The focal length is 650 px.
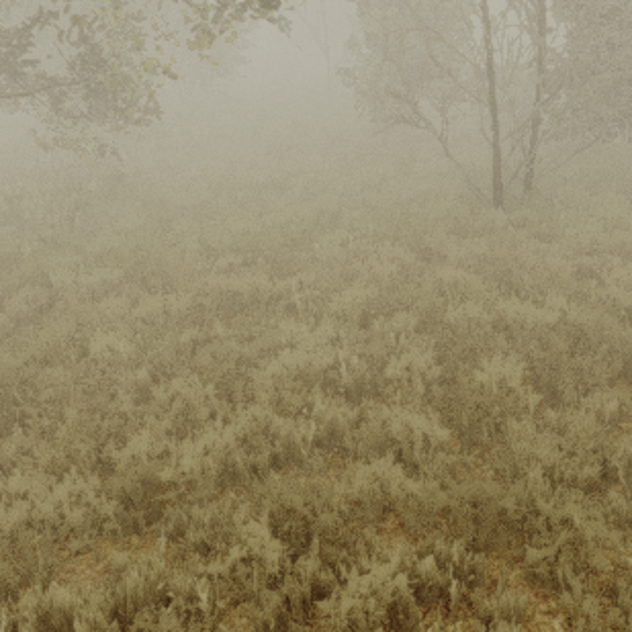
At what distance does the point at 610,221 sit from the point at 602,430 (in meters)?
5.40

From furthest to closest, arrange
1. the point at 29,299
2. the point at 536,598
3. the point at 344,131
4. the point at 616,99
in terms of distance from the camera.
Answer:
the point at 344,131 > the point at 616,99 > the point at 29,299 > the point at 536,598

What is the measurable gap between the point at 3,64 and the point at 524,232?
8679mm

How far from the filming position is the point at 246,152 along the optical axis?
15.8 metres

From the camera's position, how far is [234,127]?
2049cm

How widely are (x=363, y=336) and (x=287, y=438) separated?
1878 millimetres

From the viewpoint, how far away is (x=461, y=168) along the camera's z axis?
1050 centimetres

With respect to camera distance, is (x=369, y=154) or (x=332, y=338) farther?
(x=369, y=154)

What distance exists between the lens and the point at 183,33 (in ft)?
73.7

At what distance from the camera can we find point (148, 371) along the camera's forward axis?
21.5 ft

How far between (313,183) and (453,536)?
8.97 m

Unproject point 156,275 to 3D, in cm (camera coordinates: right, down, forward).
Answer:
(-214, -57, 863)

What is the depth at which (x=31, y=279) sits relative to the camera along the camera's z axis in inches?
334

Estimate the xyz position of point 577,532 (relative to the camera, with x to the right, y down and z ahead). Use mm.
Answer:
(1707, 1396, 4525)

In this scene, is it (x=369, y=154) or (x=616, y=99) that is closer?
(x=616, y=99)

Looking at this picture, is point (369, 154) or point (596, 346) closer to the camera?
point (596, 346)

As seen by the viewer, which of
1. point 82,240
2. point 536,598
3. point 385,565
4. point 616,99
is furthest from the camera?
point 616,99

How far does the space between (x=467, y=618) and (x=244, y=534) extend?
144cm

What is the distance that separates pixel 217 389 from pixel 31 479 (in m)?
1.67

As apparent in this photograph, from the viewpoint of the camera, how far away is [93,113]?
38.2ft

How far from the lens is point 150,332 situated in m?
6.82

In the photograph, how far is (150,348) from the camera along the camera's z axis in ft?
22.2

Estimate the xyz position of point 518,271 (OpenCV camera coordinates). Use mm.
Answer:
(2481, -590, 8167)
